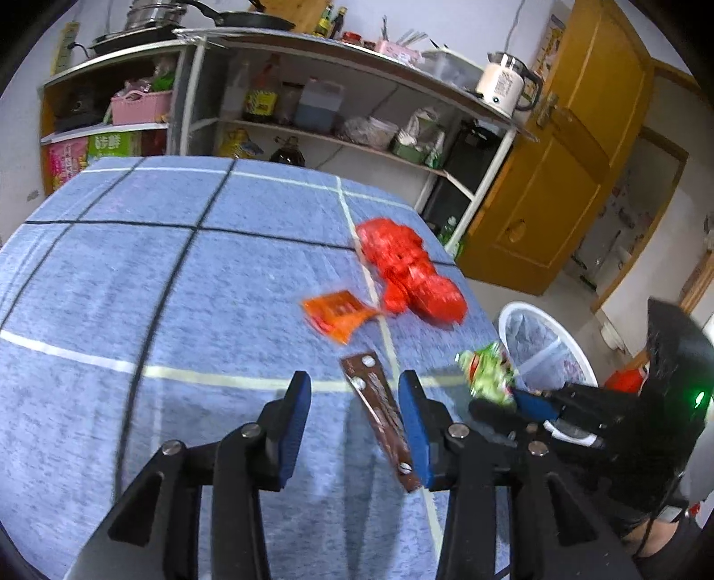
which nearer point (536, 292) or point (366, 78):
Point (366, 78)
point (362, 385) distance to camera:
16.7 centimetres
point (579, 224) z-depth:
106.2 centimetres
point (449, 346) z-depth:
22.1 centimetres
